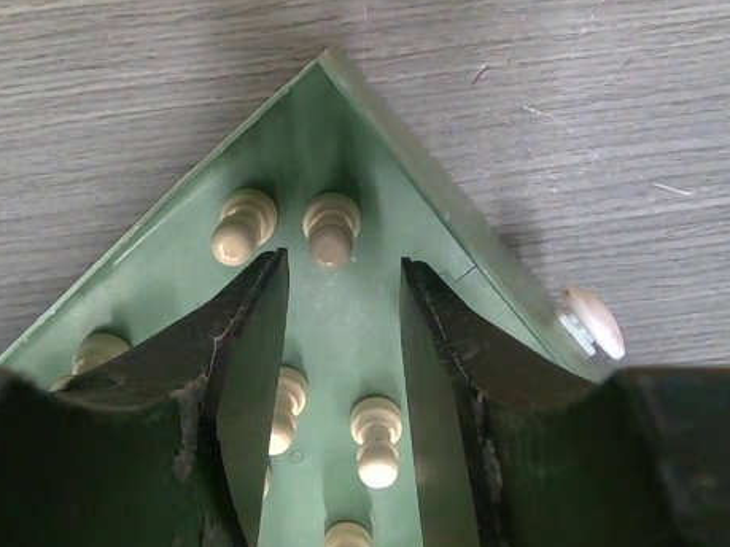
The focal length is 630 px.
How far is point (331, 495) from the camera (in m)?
0.208
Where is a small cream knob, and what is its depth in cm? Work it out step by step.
Position in the image: (376, 420)
Endpoints: (376, 396), (376, 488)
Size in pixels = 488 - 396 = 92 px
Actual size ≈ 2.8 cm
Distance = focal length · actual size / size in pixels = 630 · 2.8 / 92 = 19.2 cm
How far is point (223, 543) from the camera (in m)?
0.082
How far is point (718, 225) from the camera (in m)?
0.182
